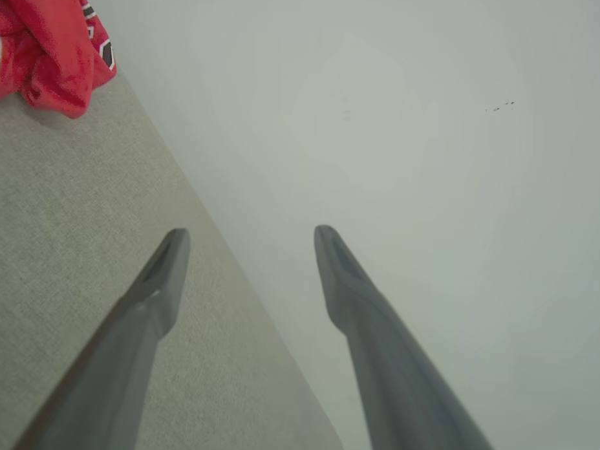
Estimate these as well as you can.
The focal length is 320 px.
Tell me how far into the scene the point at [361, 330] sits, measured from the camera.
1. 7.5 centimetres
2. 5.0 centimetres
1.
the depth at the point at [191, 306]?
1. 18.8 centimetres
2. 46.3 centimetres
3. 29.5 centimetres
3.
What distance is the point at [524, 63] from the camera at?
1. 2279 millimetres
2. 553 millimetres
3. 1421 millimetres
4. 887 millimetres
2.
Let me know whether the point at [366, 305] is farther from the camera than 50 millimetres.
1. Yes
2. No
1.
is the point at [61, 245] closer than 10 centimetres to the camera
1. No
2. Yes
1.
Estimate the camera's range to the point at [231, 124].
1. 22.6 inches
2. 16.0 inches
1.
